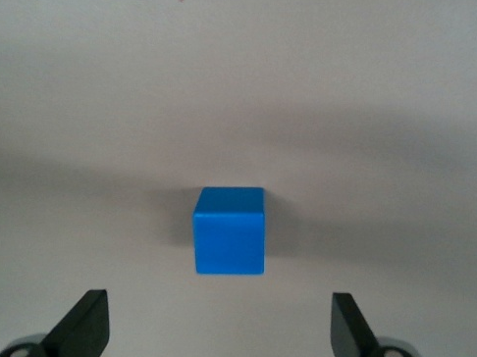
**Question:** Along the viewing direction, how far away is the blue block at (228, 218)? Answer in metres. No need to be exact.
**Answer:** Estimated at 0.26 metres.

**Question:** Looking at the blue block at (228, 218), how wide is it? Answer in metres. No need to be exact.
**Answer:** It's about 0.05 metres across.

